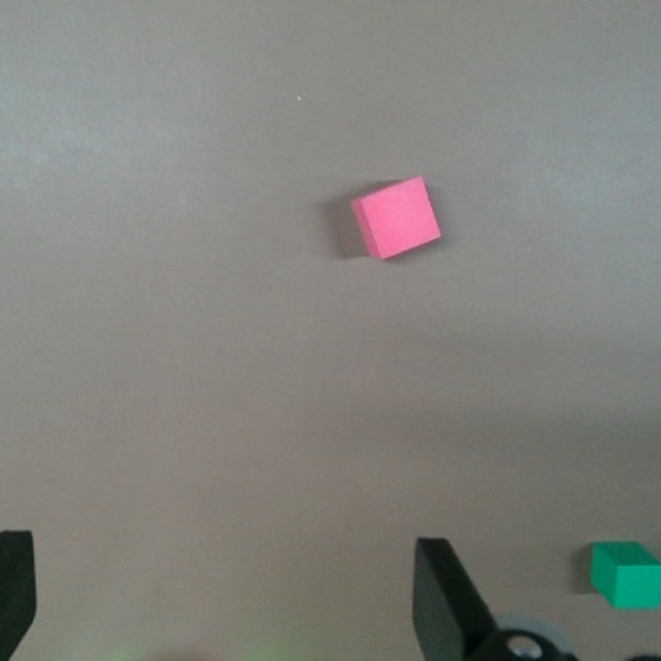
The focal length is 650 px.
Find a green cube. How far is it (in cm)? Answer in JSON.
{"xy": [625, 573], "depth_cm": 66.9}
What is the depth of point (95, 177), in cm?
64.0
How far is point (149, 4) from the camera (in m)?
0.614
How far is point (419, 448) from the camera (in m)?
0.693
